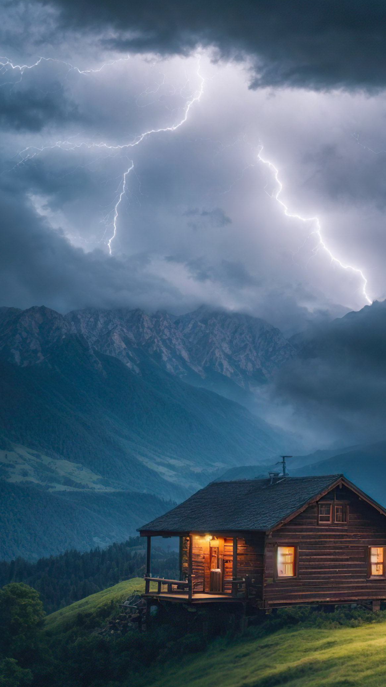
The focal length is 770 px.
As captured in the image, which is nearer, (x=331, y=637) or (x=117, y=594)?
(x=331, y=637)

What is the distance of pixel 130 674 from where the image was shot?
157ft

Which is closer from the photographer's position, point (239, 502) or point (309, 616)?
point (309, 616)

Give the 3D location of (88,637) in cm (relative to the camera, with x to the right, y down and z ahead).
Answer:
(-799, 2310, 5937)

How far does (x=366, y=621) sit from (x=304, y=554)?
5.72 m

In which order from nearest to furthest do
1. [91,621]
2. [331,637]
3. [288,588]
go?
[331,637] < [288,588] < [91,621]

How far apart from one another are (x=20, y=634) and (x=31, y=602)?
4678mm

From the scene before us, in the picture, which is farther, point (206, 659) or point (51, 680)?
point (51, 680)

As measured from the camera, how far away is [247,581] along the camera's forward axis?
154ft

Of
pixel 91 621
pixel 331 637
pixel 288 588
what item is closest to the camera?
pixel 331 637

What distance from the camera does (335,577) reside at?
155 ft

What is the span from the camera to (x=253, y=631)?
146ft

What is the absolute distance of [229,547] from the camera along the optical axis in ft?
170

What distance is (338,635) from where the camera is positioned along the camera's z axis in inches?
1508

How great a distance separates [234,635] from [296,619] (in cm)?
440

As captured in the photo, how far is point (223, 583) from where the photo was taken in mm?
49117

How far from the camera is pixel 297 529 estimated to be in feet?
153

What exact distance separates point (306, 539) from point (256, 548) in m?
3.24

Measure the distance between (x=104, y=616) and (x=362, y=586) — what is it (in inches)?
1118

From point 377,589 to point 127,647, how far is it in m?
17.0

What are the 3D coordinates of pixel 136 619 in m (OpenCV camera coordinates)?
(-4.16, 20.93, 56.92)

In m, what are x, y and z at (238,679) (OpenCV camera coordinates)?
(2.04, 15.19, 33.50)

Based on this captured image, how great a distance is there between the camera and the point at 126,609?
60.7 m
